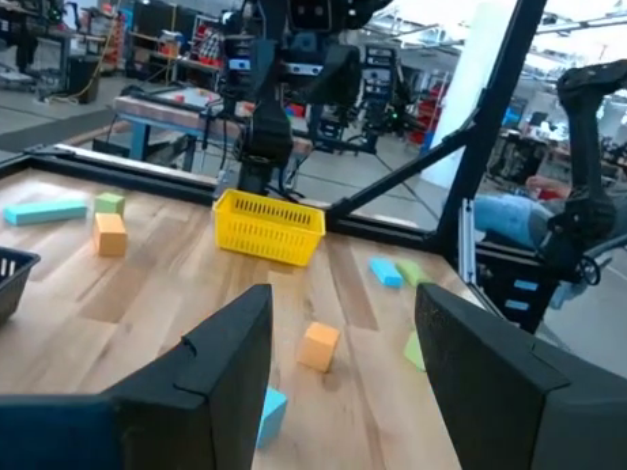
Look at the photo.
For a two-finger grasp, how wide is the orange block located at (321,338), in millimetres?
approximately 31 mm
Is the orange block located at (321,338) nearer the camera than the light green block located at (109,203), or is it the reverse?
the orange block
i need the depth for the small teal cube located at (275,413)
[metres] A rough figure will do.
approximately 0.31 m
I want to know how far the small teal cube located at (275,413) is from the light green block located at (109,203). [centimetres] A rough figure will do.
approximately 41 cm
